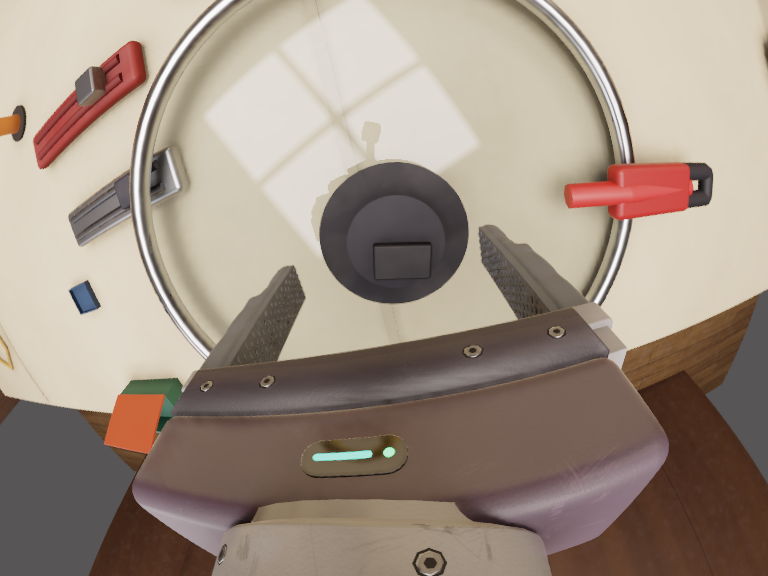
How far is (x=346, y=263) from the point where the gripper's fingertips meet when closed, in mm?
57

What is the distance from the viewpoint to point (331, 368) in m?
0.07

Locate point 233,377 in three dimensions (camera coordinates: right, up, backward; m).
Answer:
(-0.041, -0.025, -0.077)

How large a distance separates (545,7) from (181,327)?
1.476ft

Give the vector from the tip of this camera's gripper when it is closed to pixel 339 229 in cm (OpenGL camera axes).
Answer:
(-3.4, 2.7, -3.5)

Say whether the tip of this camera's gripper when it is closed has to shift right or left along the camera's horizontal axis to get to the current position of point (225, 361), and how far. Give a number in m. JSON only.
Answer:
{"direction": "left", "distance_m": 0.062}

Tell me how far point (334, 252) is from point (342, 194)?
44mm

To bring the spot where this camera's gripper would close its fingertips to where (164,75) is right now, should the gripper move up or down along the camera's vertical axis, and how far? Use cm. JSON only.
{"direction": "up", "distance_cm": 15.8}

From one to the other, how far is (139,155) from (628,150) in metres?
0.44

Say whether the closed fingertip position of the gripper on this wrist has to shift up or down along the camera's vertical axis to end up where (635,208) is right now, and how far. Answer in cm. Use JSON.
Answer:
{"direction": "up", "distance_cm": 5.6}

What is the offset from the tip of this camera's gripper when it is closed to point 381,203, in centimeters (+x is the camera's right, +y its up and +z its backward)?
(-0.4, 4.1, -1.6)

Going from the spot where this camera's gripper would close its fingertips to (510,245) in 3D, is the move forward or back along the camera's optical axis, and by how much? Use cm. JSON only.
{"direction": "back", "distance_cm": 4.7}

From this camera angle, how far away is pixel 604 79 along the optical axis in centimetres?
18.2

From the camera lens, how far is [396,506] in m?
0.04

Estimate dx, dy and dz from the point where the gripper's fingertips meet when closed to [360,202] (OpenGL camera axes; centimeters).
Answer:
(-1.9, 4.4, -2.7)

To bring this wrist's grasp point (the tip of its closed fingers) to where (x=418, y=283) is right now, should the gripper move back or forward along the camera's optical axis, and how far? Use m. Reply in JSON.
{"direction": "forward", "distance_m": 0.058}

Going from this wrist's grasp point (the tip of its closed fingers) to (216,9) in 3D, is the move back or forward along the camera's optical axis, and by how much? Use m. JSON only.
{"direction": "back", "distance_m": 0.035}

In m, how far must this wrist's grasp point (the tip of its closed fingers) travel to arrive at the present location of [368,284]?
0.06

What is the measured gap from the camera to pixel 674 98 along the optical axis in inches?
7.87

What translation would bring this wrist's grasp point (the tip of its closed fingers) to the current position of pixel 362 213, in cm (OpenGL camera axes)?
(-1.6, 3.5, -1.9)
